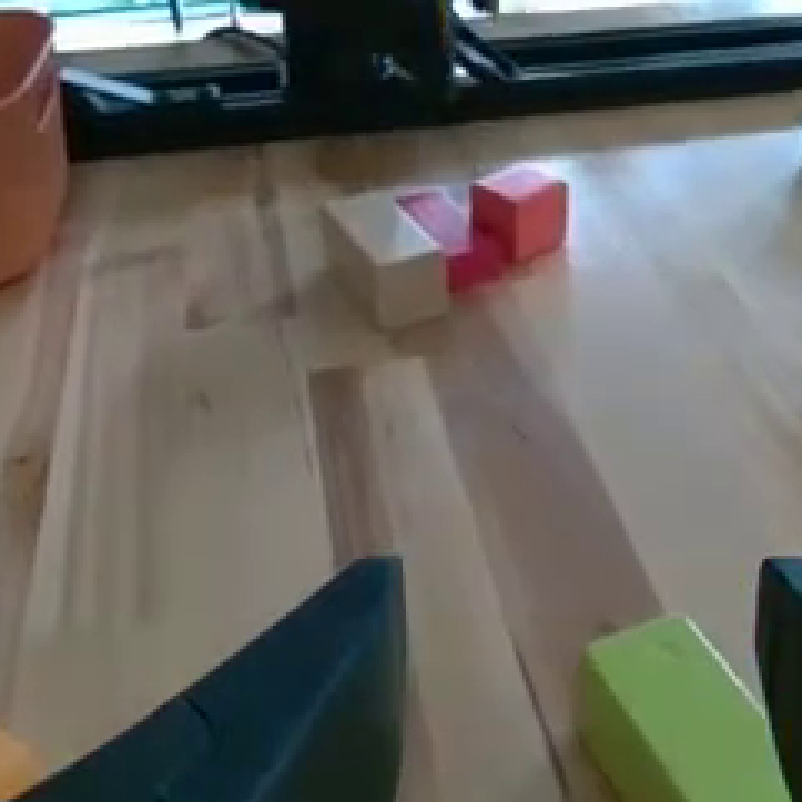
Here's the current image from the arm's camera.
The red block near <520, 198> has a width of 4 cm.
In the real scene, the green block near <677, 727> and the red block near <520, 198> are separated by 26 cm, point to point.
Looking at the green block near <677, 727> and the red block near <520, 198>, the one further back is the red block.
